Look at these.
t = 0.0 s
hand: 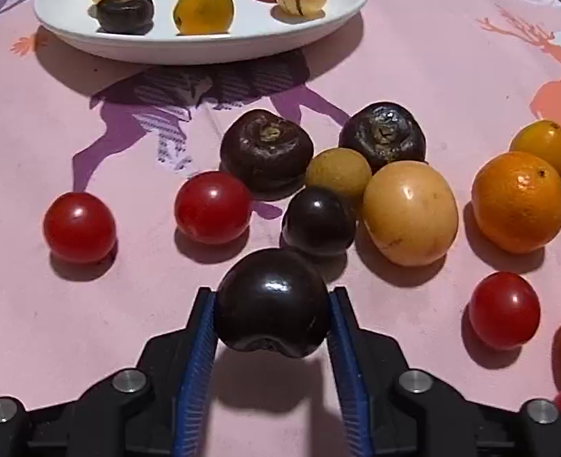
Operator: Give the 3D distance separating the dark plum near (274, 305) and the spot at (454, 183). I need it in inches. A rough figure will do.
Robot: 6 in or so.
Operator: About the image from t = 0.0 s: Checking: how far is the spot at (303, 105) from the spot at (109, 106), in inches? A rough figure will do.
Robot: The distance is about 4 in.
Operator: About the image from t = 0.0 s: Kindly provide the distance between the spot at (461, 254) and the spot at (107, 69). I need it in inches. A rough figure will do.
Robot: My estimate is 9 in.
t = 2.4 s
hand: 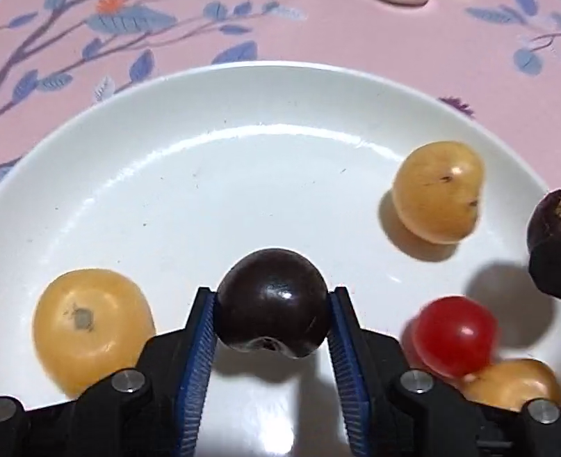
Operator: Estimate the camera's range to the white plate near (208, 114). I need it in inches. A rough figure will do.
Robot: About 8 in from the camera.
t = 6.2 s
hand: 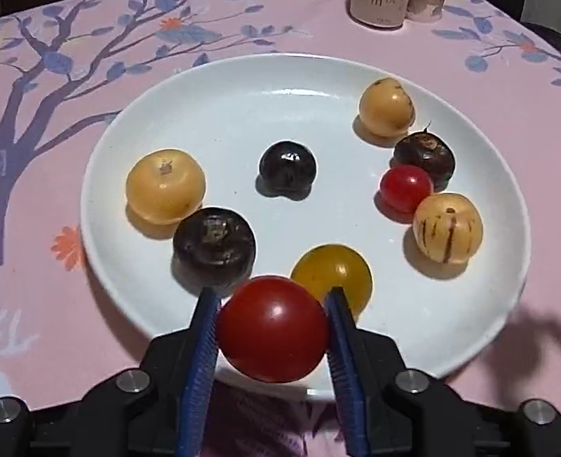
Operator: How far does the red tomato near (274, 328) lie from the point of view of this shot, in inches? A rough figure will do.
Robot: The red tomato near (274, 328) sits about 4 in away.
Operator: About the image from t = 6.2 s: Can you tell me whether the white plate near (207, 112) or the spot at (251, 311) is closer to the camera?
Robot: The spot at (251, 311) is in front.
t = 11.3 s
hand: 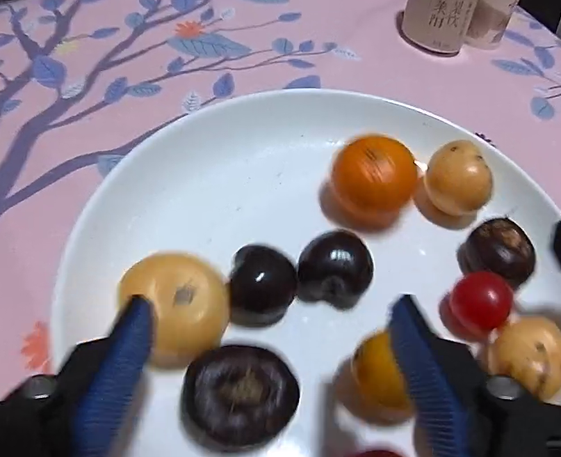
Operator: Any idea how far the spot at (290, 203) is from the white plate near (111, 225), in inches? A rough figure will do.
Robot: Roughly 4 in in a straight line.
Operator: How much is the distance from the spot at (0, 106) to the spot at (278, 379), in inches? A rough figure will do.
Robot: Looks like 11 in.
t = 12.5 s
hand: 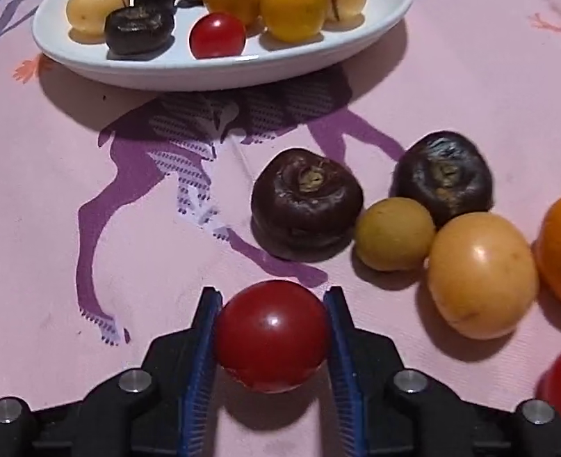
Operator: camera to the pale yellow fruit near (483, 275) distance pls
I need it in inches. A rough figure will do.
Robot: It's roughly 5 in from the lens.
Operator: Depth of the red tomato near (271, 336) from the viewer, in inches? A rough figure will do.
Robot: Looks like 4 in.
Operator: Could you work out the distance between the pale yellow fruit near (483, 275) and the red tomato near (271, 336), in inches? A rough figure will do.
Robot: Close to 3 in.
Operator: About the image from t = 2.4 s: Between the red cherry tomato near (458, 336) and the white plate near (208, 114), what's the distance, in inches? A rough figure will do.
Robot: Approximately 6 in.
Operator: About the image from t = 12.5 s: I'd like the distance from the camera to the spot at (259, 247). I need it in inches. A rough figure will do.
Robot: 7 in or so.
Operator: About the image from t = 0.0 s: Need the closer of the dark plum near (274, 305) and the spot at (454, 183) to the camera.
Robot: The dark plum near (274, 305), it seems.
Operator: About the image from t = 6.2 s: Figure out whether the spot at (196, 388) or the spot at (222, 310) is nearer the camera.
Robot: I'd say the spot at (196, 388).
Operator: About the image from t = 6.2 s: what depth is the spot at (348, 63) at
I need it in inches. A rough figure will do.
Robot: Roughly 12 in from the viewpoint.
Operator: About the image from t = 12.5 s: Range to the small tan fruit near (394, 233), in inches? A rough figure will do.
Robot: Roughly 6 in from the viewpoint.
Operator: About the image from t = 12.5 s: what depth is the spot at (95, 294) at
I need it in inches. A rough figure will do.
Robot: 6 in.
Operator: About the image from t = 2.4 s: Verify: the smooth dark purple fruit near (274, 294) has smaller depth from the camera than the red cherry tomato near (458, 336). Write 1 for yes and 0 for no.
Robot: 1
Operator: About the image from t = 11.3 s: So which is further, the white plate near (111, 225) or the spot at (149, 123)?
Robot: the spot at (149, 123)
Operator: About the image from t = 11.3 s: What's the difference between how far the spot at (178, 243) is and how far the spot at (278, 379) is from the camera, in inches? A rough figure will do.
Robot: 2 in more distance.
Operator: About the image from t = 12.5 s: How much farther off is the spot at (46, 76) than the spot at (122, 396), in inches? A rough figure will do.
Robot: It's 6 in deeper.
